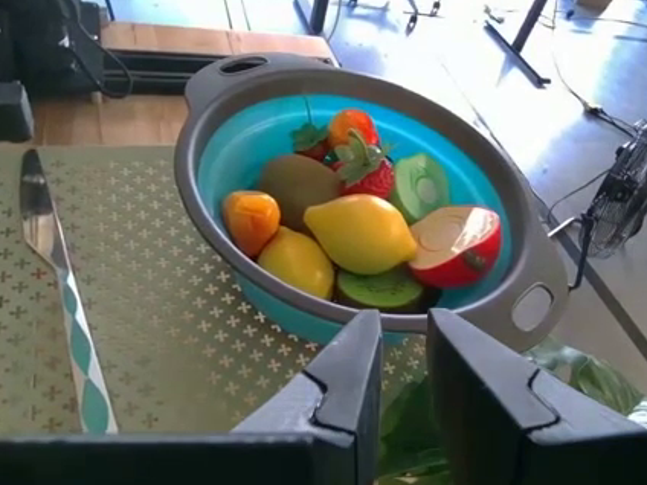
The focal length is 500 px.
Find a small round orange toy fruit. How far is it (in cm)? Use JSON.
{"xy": [251, 209], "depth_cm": 25.5}
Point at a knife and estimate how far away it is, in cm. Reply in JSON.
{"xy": [40, 218], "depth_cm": 28.3}
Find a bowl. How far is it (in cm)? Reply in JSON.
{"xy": [254, 95], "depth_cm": 29.7}
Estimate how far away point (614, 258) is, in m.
2.082
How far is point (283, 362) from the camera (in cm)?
26.7
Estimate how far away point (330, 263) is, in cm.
26.9
